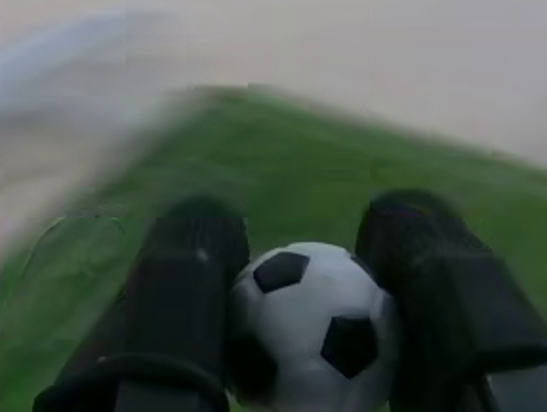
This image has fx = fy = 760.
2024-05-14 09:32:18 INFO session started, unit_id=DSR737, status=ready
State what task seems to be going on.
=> The gripper seems to be grasping or moving a ball.
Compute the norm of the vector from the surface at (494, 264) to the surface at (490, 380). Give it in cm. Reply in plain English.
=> Close to 1.7 centimeters.
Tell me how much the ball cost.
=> I can't tell the ball's price from the photo.
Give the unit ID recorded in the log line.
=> The unit ID is DSR737.
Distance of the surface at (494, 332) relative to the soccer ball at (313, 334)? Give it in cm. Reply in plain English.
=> It's about 1.8 centimeters.
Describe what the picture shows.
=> A black-and-white soccer ball sits between two black gripper fingers, with a blurry green surface and a pale beige area behind them.
